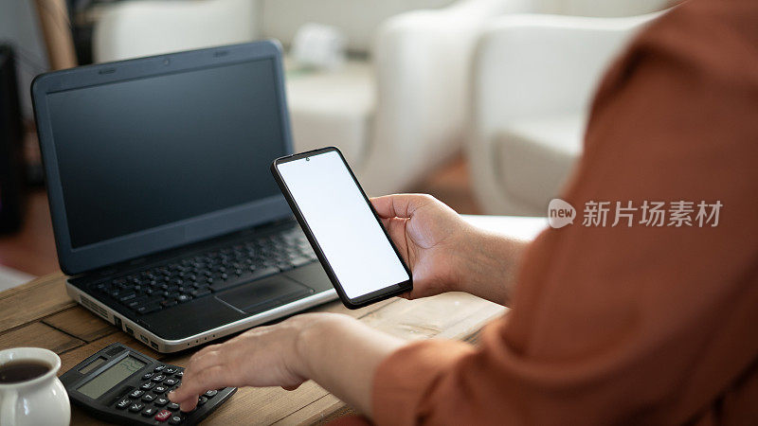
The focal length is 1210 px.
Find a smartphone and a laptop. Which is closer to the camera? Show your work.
Smartphone: at (341, 226), depth ≈ 125.0 cm
Laptop: at (176, 194), depth ≈ 141.5 cm
Comparison: 125.0 < 141.5
Answer: smartphone
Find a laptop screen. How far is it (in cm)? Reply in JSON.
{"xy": [166, 147], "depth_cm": 140.8}
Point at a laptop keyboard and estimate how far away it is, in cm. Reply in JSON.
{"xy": [209, 272], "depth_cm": 134.5}
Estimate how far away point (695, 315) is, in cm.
88.0
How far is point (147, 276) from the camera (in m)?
1.328
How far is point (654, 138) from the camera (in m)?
0.872
